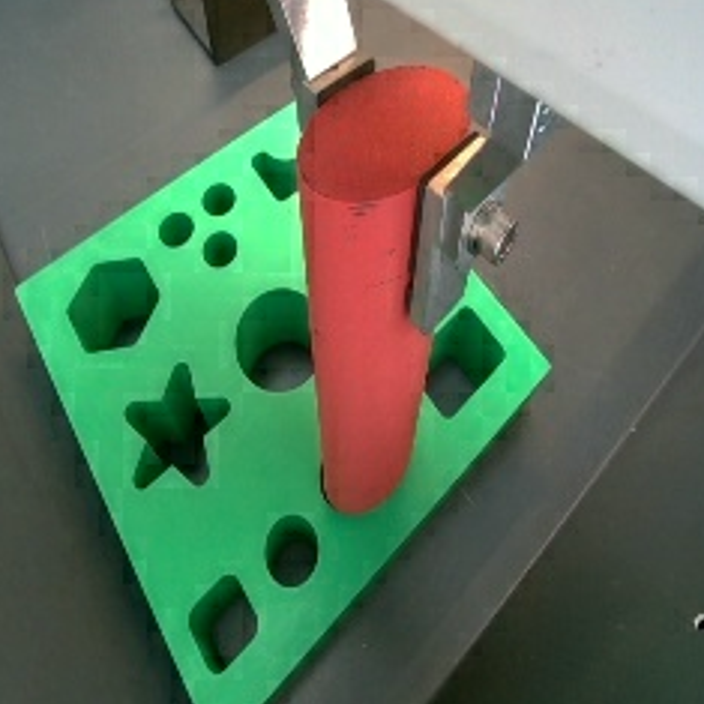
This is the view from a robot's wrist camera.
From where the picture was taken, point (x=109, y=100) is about 41cm away.
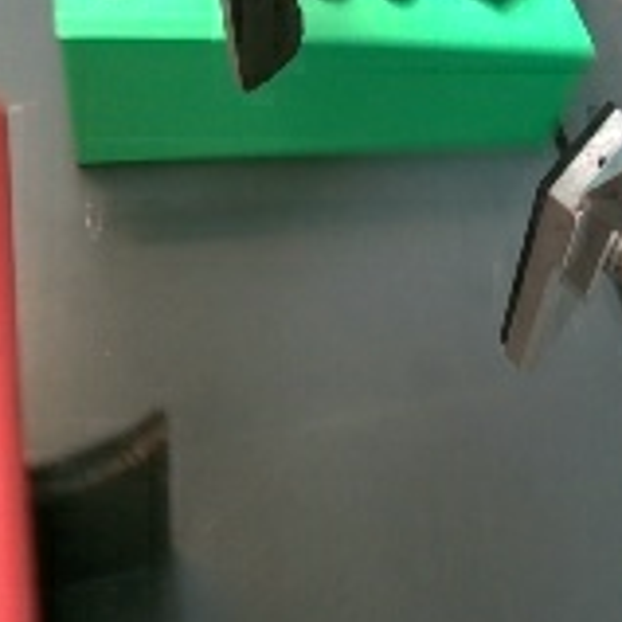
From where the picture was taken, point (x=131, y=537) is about 17cm away.
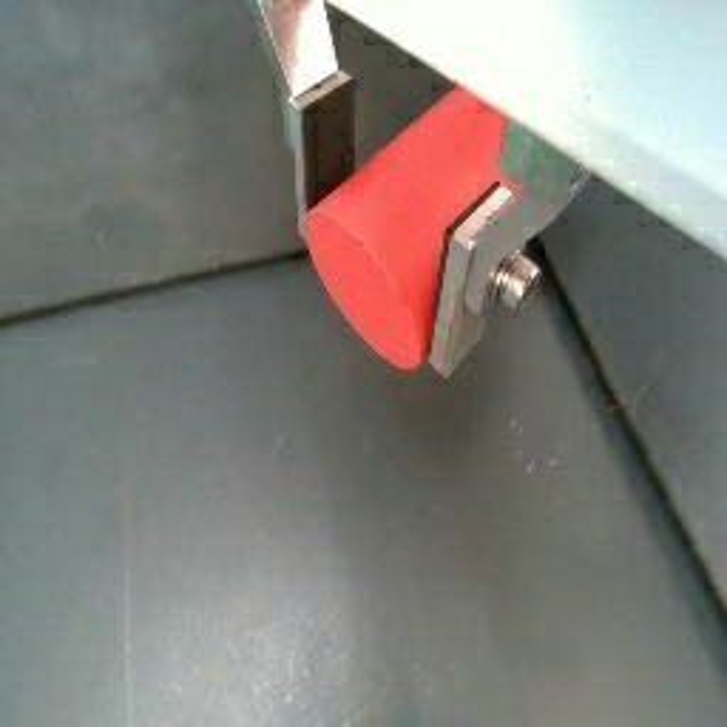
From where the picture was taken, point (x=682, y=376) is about 21cm away.
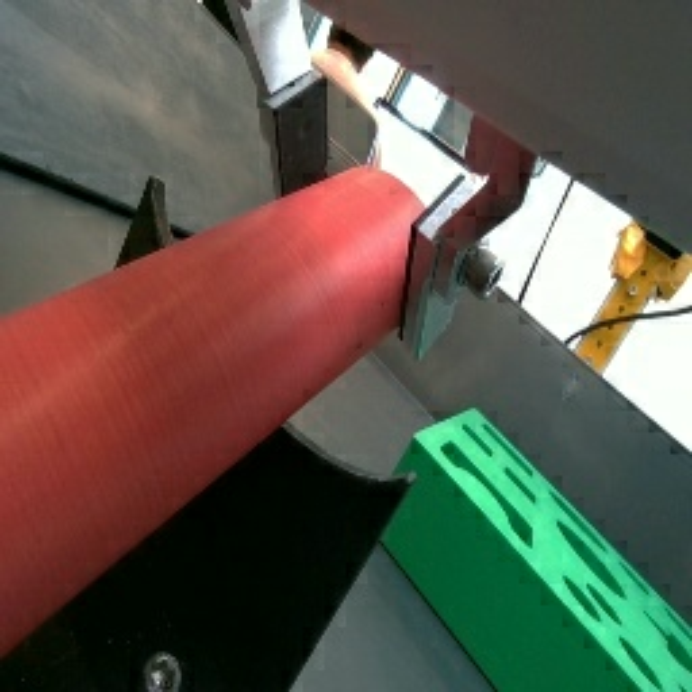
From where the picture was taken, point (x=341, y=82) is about 166cm away.
